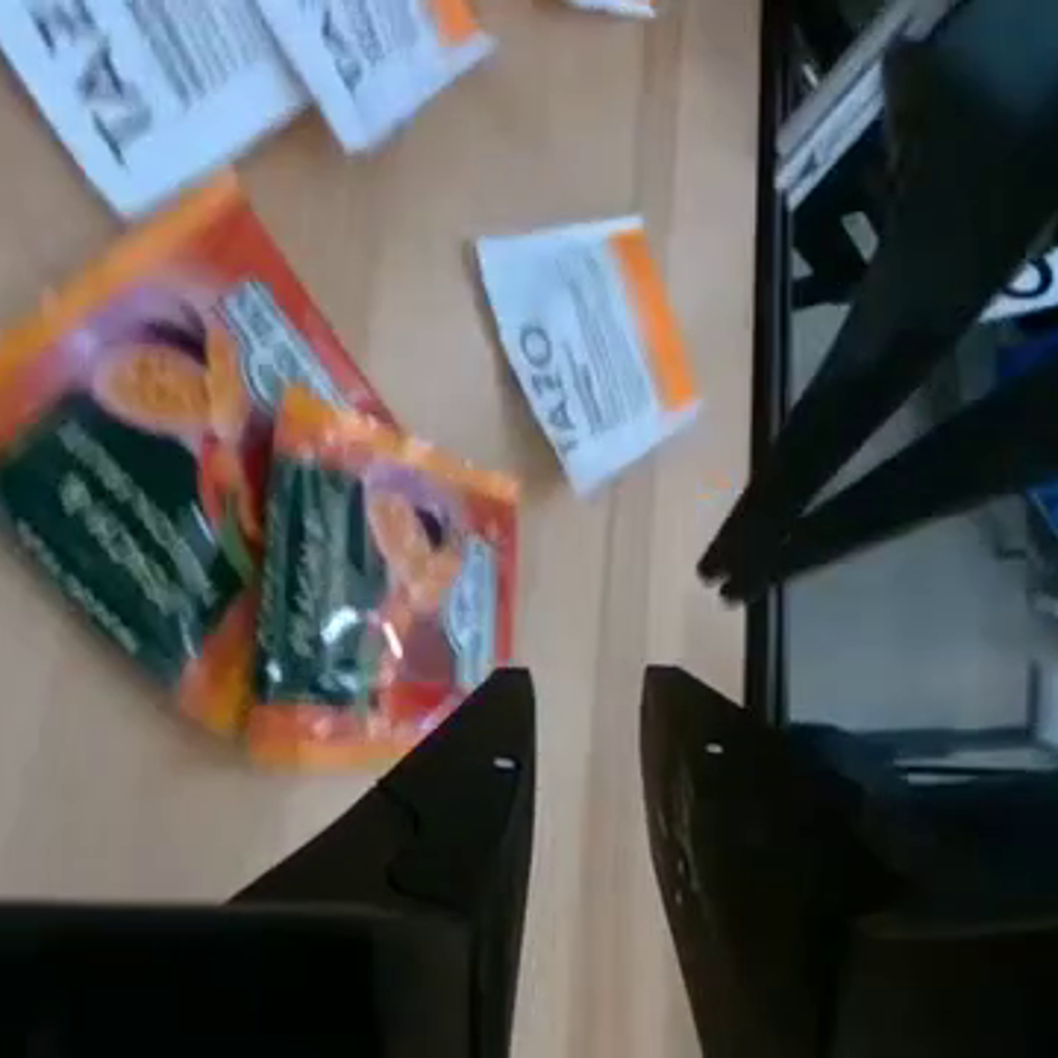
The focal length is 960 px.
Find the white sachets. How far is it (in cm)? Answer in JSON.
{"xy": [586, 348], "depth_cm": 25.3}
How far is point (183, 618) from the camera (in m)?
0.148
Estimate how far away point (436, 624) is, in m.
0.193
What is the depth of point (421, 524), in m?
0.193
